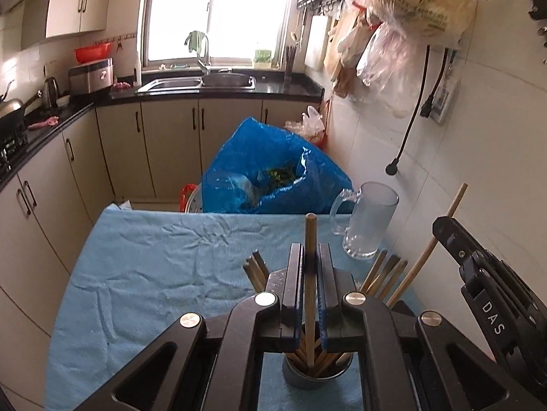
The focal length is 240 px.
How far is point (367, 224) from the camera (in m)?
0.456
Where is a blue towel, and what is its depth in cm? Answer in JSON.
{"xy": [145, 268], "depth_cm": 36.8}
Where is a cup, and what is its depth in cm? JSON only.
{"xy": [375, 202], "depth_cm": 43.3}
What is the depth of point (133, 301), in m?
0.307
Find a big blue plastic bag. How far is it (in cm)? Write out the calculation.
Location: (236, 180)
Edge pixels: (210, 165), (337, 166)
Apparent size = √((337 − 210)² + (166 − 165)²) = 127 px
True size ≈ 39.9 cm
Depth = focal length × true size / apparent size = 240 × 39.9 / 127 = 75.4 cm
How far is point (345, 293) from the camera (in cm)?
8.4
